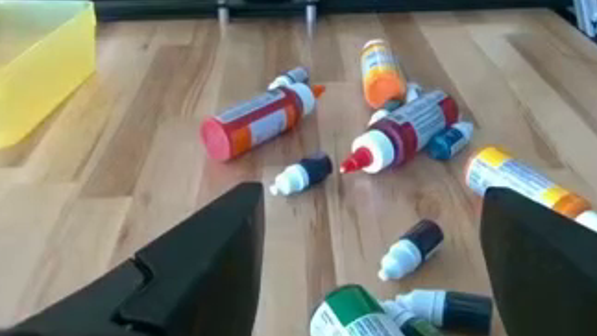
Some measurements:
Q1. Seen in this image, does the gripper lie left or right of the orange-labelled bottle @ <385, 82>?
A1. Left

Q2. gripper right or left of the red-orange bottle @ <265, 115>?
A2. Right

